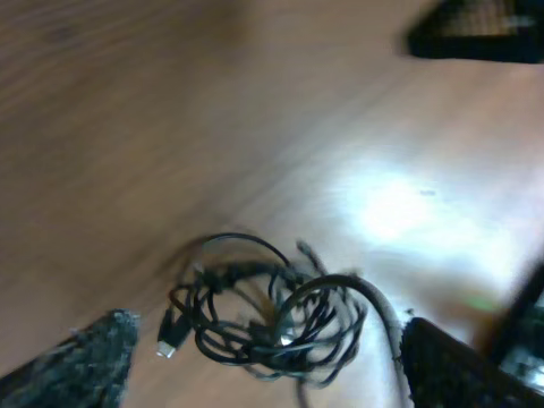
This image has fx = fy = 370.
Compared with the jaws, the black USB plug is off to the left.
